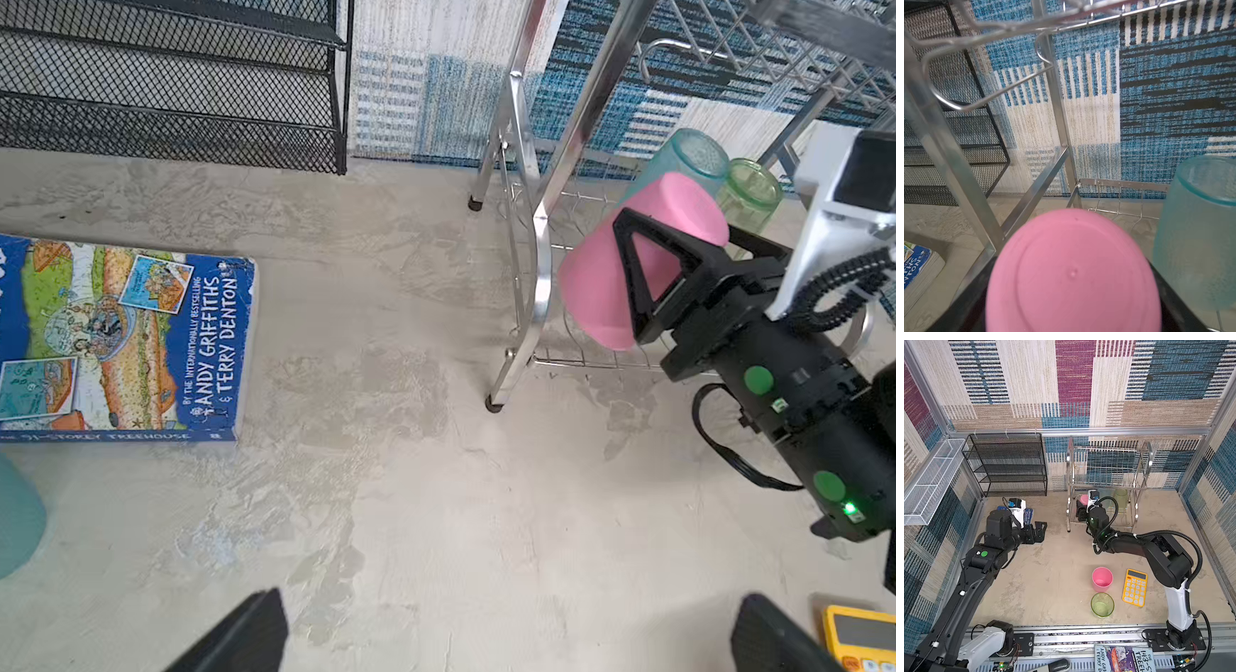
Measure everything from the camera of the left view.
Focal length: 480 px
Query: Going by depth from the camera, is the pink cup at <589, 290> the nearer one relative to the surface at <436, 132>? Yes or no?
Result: Yes
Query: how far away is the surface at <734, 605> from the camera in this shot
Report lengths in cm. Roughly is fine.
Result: Looks like 37 cm.
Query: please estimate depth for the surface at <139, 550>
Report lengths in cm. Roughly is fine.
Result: 32 cm or so.
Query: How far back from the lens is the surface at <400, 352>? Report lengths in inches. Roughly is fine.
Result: It's about 17 in away.
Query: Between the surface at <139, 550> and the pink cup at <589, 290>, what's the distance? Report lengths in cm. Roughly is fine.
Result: They're about 33 cm apart.
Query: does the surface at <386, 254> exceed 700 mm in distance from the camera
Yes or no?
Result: No
